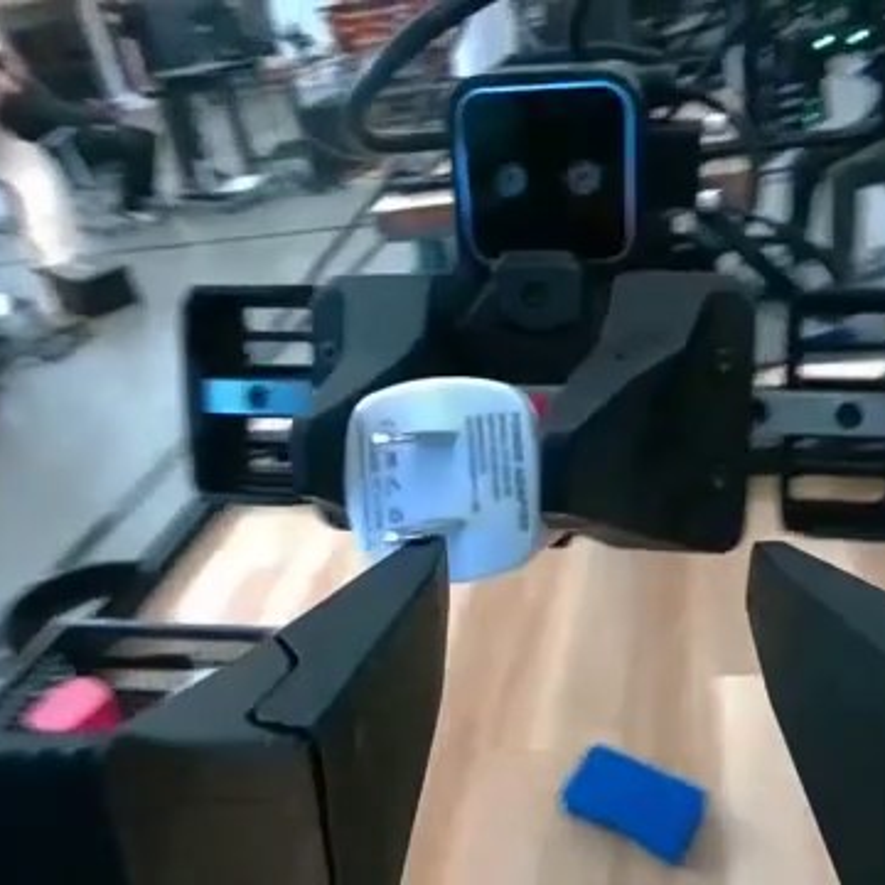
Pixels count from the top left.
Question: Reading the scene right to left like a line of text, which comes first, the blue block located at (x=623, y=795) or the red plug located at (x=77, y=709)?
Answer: The blue block.

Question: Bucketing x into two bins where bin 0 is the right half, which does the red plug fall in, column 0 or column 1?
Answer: Column 1.

